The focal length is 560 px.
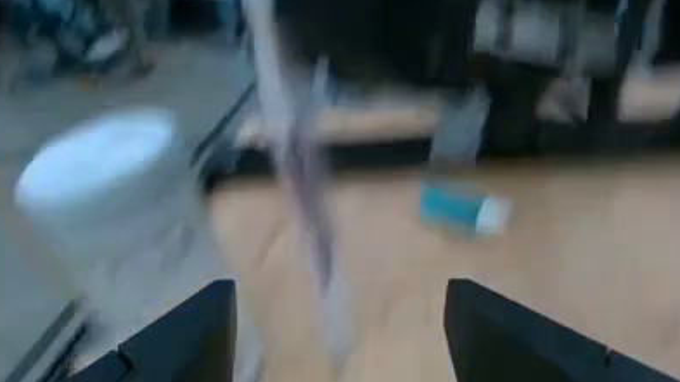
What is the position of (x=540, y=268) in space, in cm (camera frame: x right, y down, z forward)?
(16.4, 6.4, 47.8)

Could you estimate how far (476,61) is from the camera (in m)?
0.19

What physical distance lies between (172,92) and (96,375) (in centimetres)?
373.5

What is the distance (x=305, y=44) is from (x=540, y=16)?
8.3cm

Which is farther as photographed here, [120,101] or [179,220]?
[120,101]

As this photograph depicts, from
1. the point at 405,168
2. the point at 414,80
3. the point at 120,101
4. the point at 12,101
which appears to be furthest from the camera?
the point at 12,101

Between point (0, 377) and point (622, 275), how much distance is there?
190.0 centimetres

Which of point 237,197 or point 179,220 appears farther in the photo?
point 237,197

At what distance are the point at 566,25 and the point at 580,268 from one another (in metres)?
0.33

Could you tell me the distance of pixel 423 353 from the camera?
42.6 centimetres

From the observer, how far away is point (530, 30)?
7.40 inches

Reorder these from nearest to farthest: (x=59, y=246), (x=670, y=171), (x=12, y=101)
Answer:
(x=59, y=246) → (x=670, y=171) → (x=12, y=101)

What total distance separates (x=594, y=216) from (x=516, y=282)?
0.11 meters

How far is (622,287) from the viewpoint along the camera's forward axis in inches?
17.46

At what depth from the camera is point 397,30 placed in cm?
17.7

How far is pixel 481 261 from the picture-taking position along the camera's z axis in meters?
0.50

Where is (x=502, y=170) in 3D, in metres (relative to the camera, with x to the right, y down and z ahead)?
(0.170, -0.022, 0.610)

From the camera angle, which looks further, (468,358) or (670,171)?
(670,171)

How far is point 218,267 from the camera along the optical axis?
377 mm

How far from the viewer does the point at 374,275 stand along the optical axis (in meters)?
0.51

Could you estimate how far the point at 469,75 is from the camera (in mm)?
191

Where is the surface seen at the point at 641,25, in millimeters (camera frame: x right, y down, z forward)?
(90, -50, 179)

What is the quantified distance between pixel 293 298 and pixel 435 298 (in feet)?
0.41
